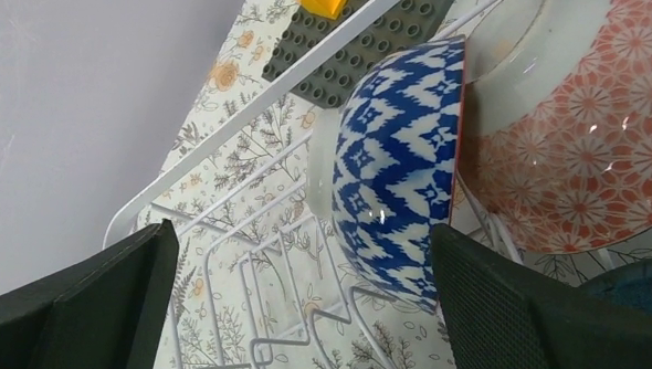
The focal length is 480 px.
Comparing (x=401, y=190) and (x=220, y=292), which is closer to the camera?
(x=401, y=190)

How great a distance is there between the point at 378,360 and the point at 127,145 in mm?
343

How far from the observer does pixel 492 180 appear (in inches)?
6.65

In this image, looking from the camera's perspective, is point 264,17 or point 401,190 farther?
point 264,17

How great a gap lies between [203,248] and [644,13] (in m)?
0.34

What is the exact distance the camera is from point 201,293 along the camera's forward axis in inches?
15.04

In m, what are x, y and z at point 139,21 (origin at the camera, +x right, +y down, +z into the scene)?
(-0.179, -0.156, 0.442)

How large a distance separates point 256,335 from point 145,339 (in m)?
0.22

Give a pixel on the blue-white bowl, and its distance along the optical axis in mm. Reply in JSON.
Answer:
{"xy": [395, 174], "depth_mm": 159}

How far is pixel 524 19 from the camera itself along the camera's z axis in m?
0.16

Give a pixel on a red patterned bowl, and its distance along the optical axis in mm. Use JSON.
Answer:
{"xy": [634, 108], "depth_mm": 136}

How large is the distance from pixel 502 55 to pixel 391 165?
0.05 meters

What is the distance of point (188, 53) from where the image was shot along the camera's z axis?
49.1 centimetres

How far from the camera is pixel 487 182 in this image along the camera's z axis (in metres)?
0.17

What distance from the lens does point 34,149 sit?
42.2 centimetres

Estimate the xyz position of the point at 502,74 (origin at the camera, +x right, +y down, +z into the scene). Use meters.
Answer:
(0.059, -0.037, 0.159)

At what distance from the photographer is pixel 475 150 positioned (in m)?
0.17

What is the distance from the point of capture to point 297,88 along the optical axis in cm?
36.5

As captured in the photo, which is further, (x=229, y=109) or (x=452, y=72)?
(x=229, y=109)

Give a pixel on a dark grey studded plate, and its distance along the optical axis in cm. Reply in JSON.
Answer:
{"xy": [400, 27], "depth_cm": 32.0}
